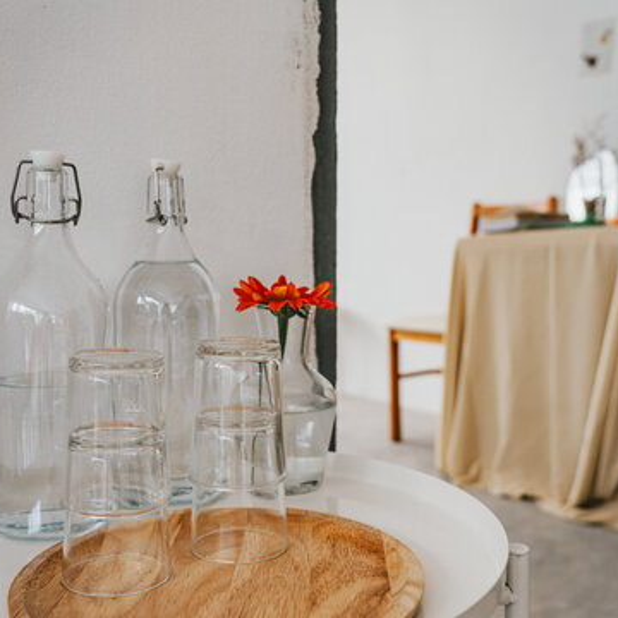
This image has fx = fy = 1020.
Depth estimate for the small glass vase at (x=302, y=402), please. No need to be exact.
102 centimetres
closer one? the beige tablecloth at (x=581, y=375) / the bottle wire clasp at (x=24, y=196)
The bottle wire clasp
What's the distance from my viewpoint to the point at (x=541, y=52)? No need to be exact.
338 centimetres
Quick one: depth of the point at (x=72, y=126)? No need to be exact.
102 centimetres
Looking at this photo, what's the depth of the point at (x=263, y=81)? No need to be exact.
116 centimetres
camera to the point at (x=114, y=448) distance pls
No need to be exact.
80 centimetres
